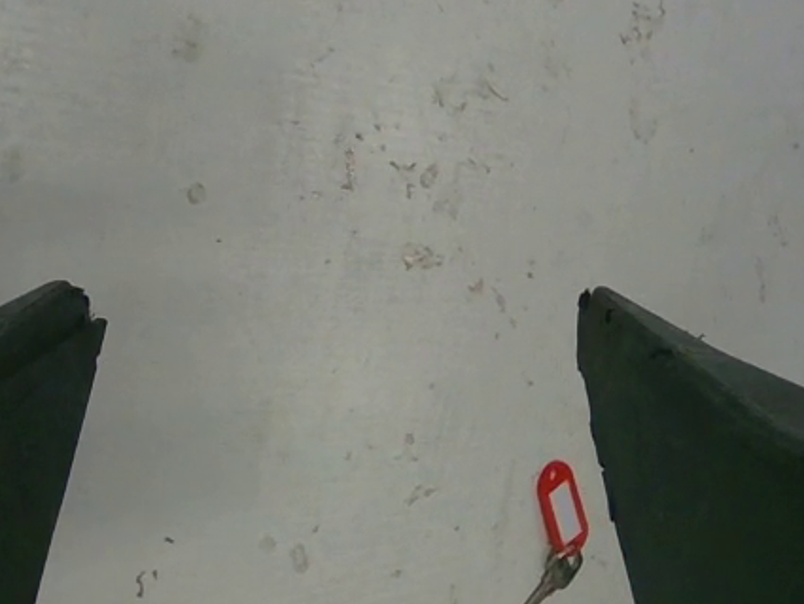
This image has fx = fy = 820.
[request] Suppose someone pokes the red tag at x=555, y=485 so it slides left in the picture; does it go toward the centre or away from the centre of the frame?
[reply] toward the centre
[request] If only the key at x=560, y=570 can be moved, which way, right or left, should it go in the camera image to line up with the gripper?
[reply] left
